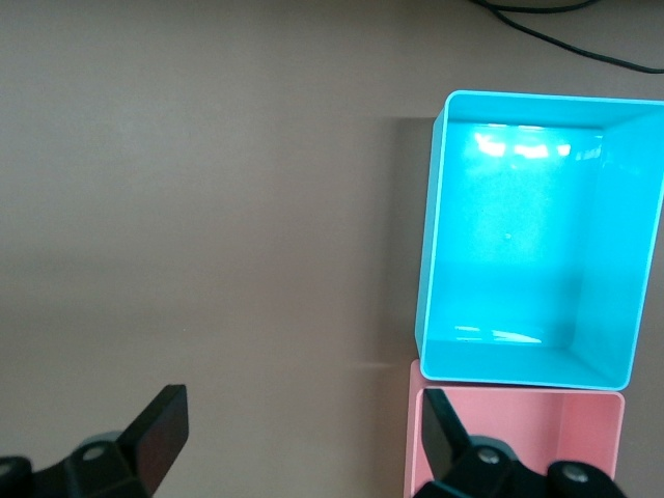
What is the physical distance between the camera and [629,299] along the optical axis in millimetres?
451

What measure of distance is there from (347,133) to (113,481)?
475mm

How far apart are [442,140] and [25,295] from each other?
596mm

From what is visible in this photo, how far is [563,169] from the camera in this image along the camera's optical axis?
0.516m

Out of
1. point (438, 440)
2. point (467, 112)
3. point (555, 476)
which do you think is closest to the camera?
point (555, 476)

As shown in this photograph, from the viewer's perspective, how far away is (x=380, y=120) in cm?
51.3

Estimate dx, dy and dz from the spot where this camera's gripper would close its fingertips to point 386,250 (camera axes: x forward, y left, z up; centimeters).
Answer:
(37.4, -8.0, 6.0)

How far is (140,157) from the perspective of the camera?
52.9 cm

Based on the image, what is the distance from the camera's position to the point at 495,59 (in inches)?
19.60

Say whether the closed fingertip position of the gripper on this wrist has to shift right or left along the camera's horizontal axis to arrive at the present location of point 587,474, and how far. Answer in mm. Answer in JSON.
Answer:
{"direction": "right", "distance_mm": 71}

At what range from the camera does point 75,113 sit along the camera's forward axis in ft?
1.715

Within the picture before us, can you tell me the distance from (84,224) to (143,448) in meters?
0.524

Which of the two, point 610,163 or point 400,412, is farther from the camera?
point 400,412

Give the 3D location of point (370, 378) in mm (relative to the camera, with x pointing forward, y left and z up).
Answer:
(566, -51, -180)

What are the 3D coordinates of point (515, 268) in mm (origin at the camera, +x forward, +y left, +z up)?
(537, -243, -24)

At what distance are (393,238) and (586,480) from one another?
449 mm

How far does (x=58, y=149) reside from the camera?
531 mm

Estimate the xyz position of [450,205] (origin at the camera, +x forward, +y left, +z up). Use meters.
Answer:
(0.528, -0.153, 0.059)

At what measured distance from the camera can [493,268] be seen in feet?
1.766

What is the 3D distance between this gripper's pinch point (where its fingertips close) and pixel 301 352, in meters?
0.409

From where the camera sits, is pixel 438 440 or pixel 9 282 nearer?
pixel 438 440

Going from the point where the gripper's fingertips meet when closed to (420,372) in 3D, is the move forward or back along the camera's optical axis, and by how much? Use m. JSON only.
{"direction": "forward", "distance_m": 0.340}

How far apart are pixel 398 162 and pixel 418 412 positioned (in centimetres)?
31.3

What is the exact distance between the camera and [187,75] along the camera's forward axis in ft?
1.678

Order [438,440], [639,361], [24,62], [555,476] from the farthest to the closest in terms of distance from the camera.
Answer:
[639,361]
[24,62]
[438,440]
[555,476]

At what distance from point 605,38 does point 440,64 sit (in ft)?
0.667

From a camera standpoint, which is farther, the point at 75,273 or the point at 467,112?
the point at 75,273
